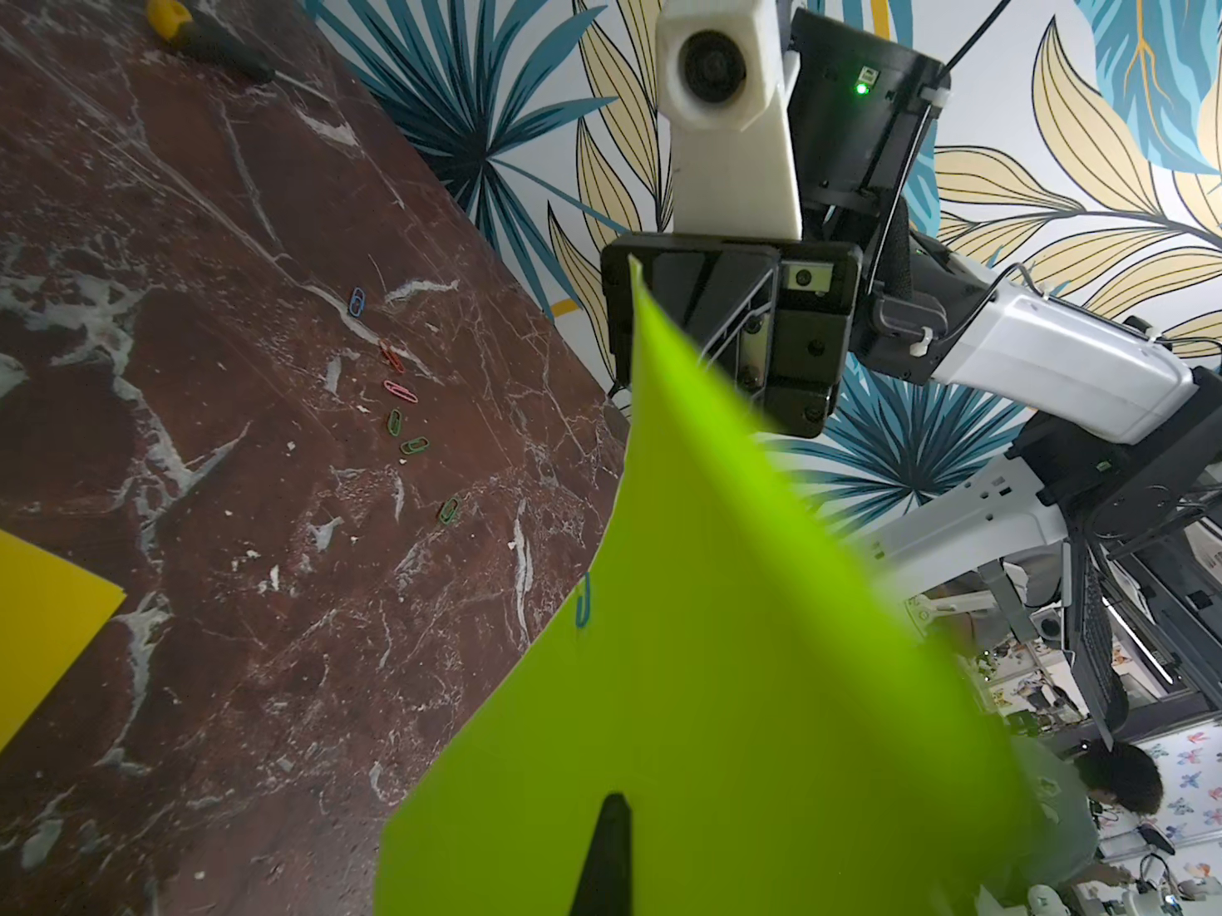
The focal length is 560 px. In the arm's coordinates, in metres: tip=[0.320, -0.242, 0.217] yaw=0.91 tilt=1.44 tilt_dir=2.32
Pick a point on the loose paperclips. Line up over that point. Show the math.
Loose paperclips: pixel (399, 392)
Where the gripper would land: below the image
Error right in the image ≈ -0.028 m
Error up in the image ≈ 0.323 m
Image right, in the arm's axes = (cos(yaw), sin(yaw)) = (cos(0.91), sin(0.91)) = (0.614, 0.790)
Image up, in the arm's axes = (-sin(yaw), cos(yaw)) = (-0.790, 0.614)
Move = error right * image right + error up * image up = -0.028 * (0.614, 0.790) + 0.323 * (-0.790, 0.614) = (-0.272, 0.176) m
Target = tip + move = (0.320, -0.242) + (-0.272, 0.176) = (0.048, -0.066) m
Length of the move = sqrt((-0.272)^2 + 0.176^2) = 0.324 m
Lined up before moving (within 0.02 m)? 0.324 >= 0.02, so no
